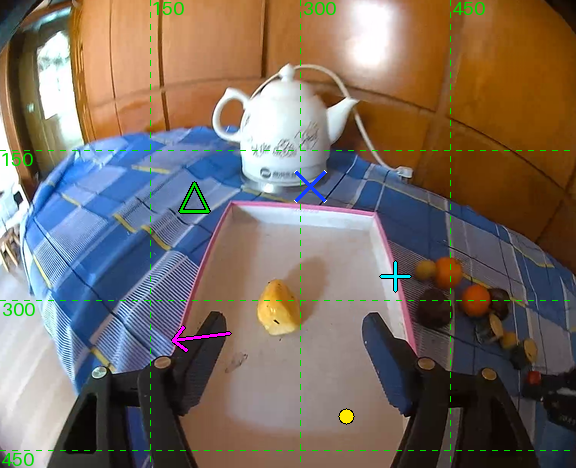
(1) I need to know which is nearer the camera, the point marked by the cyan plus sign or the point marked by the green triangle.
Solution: point marked by the cyan plus sign
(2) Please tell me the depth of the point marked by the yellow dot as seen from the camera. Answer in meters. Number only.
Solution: 0.137
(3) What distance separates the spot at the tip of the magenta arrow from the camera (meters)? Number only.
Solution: 0.175
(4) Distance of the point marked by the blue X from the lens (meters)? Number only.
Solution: 0.379
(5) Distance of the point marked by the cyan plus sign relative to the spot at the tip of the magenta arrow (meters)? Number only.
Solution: 0.215
